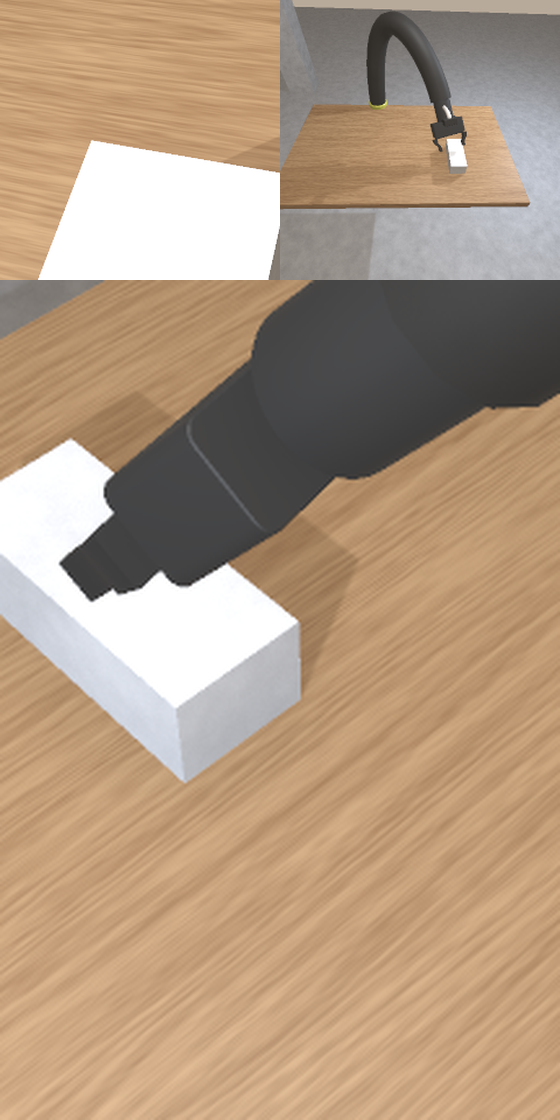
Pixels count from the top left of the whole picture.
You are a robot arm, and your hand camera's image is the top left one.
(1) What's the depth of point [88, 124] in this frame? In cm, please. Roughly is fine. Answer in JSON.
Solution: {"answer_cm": 23}
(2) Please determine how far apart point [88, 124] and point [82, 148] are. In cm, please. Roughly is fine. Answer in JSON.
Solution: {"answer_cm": 1}
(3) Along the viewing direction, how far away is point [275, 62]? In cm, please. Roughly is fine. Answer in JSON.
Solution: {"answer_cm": 22}
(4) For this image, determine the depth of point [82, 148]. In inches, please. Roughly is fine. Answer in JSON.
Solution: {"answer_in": 9}
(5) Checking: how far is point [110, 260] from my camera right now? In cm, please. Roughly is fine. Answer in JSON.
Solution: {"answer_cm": 15}
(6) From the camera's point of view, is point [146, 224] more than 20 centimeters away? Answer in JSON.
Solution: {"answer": false}
